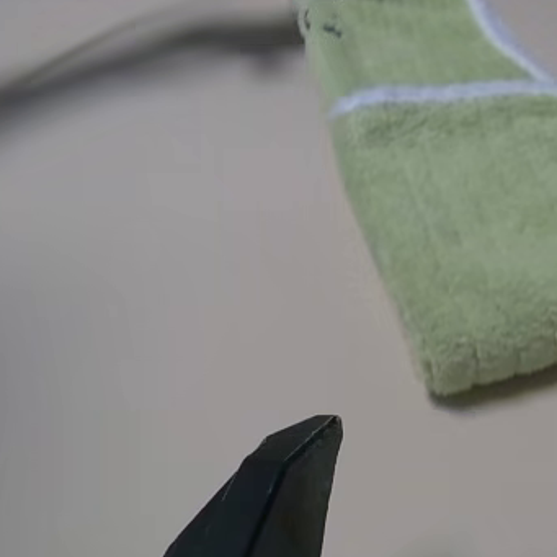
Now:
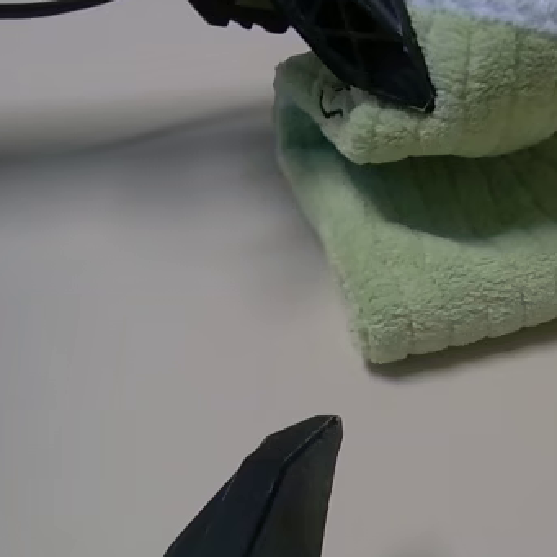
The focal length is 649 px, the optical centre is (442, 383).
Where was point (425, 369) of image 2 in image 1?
[491, 398]
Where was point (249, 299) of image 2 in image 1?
[313, 328]
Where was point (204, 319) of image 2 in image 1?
[270, 349]
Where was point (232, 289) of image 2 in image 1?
[297, 319]
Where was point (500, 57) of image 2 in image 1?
moved
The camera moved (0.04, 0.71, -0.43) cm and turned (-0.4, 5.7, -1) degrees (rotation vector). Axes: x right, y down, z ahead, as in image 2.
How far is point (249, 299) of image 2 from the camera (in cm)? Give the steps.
Same point in image 1: (313, 328)
Lens distortion: small
Corrected for the turn = (313, 328) rotated by (0.4, -5.7, 1) degrees = (245, 319)
Parallax in y = 319 − 299 = 20 px
Pixels from centre = 319 − 383 = -64 px
Depth = (focal length × move down − pixels from centre × move ahead) / parallax = (649 × 0.71 − (-64) × (-0.43)) / 20 = (460.79 − 27.52) / 20 = 433.27 / 20 = 21.7 cm
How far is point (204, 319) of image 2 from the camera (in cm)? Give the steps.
Same point in image 1: (270, 349)
Lens distortion: small
Corrected for the turn = (270, 349) rotated by (0.4, -5.7, 1) degrees = (199, 340)
Parallax in y = 340 − 319 = 21 px
Pixels from centre = 340 − 383 = -43 px
Depth = (focal length × move down − pixels from centre × move ahead) / parallax = (649 × 0.71 − (-43) × (-0.43)) / 21 = (460.79 − 18.49) / 21 = 442.3 / 21 = 21.1 cm
